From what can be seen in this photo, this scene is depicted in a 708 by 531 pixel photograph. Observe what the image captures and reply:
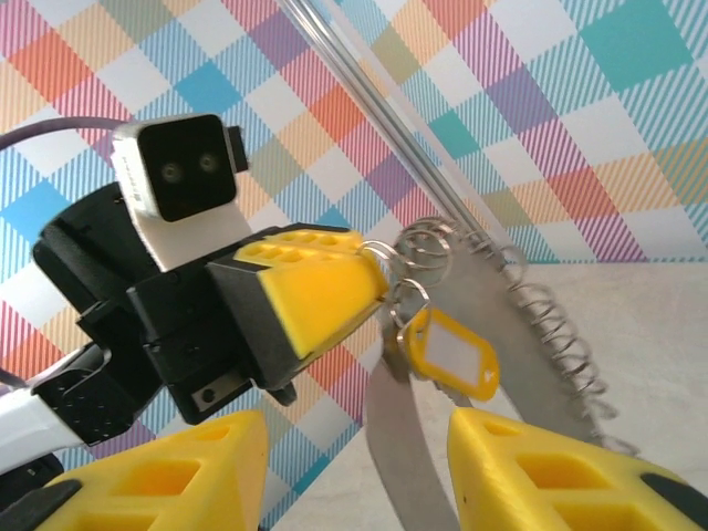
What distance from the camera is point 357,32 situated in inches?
31.01

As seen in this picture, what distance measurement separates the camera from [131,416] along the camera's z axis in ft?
0.92

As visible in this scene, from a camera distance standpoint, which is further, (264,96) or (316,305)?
(264,96)

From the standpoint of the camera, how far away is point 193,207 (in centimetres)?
19.1

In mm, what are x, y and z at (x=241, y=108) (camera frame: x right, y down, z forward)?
(-200, -295, 808)

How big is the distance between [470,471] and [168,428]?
2.643 feet

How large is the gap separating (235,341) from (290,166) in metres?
0.68

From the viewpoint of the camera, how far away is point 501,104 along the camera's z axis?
0.66 m

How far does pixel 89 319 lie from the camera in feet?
0.85

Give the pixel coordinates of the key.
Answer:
(448, 352)

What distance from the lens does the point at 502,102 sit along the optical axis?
2.160 ft

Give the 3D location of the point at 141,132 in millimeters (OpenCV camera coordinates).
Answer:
(-81, -53, 168)

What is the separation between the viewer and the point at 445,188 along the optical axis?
36.26 inches

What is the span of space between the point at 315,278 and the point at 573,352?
56.7 cm

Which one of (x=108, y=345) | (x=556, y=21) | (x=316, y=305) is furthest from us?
(x=556, y=21)

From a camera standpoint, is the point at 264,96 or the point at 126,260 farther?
the point at 264,96

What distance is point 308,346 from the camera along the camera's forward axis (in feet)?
0.50

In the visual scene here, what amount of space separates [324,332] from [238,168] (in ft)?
0.35

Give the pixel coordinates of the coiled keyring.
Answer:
[542,321]
